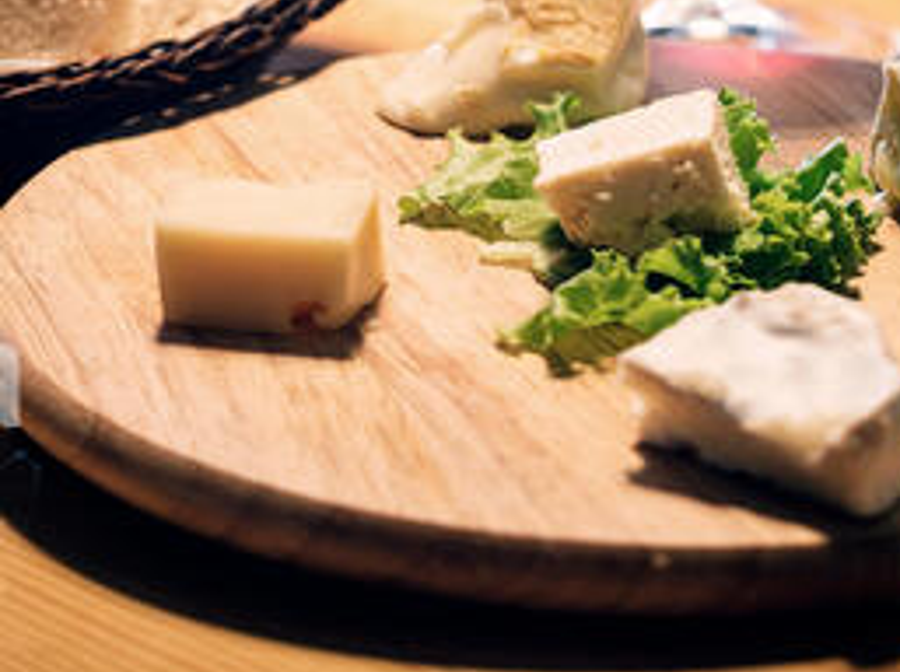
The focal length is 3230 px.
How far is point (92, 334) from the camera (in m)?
0.594
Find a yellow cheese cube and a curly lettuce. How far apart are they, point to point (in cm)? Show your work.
Yellow cheese cube: at (267, 253), depth: about 59.0 cm
Curly lettuce: at (670, 271), depth: about 59.6 cm
Difference in the image plane: about 7.4 cm
Depth difference = 59.6 - 59.0 = 0.6 cm
Straight-line distance = sqrt(difference in the image plane^2 + depth difference^2) = sqrt(7.4^2 + 0.6^2) = 7.4 cm
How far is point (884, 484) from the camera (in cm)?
53.4
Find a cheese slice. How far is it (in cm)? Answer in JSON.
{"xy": [782, 397], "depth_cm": 53.7}
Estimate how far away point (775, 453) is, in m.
0.537
